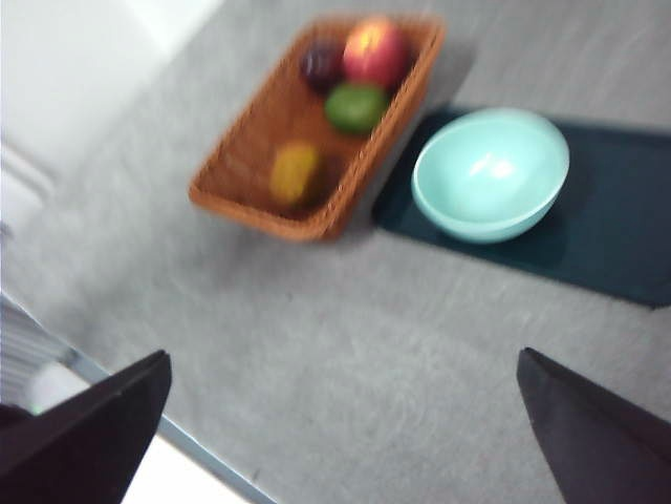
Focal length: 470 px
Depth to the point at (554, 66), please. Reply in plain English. The z-distance from the camera to the point at (554, 66) is 0.497 m.
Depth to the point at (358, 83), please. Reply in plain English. The z-distance from the camera to the point at (358, 83) is 0.505 m.
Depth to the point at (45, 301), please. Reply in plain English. The z-distance from the camera to the point at (45, 301) is 0.592 m.
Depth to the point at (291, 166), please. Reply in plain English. The z-distance from the camera to the point at (291, 166) is 0.473 m.
